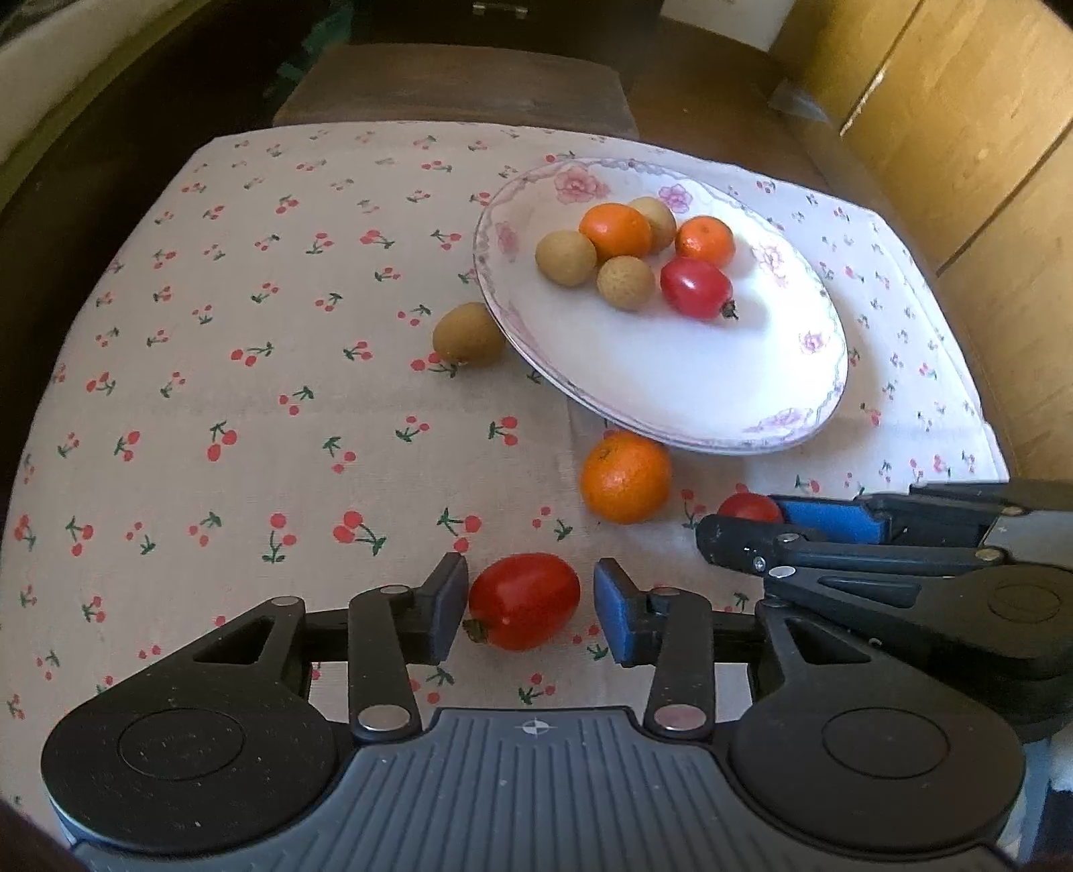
The red tomato near (x=523, y=597) appears at a camera distance of 137 mm.
Between the white flowered plate and the mandarin near (x=624, y=482), the one that lies farther from the camera is the white flowered plate.
Width-wise, the mandarin near (x=624, y=482) comes in at 32 mm.
